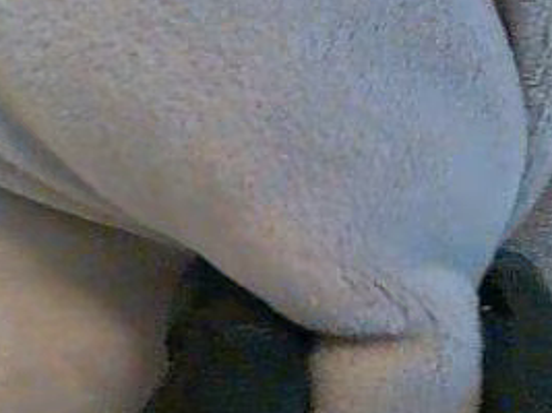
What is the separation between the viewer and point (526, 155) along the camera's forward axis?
0.251 feet

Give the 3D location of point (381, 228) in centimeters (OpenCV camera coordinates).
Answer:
(0.8, 0.2, 6.5)

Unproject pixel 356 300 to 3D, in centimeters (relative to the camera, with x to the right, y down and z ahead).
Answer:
(0.6, 0.7, 6.5)

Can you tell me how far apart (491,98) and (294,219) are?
0.069 feet

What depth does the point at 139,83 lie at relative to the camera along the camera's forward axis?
0.063m

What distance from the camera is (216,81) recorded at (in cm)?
6.2

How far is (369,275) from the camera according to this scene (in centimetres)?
6.5

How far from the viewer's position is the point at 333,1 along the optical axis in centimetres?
6.4

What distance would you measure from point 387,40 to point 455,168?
0.012 m

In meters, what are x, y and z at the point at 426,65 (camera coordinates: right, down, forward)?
(0.012, -0.011, 0.067)

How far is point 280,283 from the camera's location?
0.065 meters

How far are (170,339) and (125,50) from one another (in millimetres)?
24

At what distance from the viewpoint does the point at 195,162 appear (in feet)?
0.209

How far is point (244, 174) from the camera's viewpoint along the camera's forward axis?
2.49 inches

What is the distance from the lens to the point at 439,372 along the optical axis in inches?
2.60
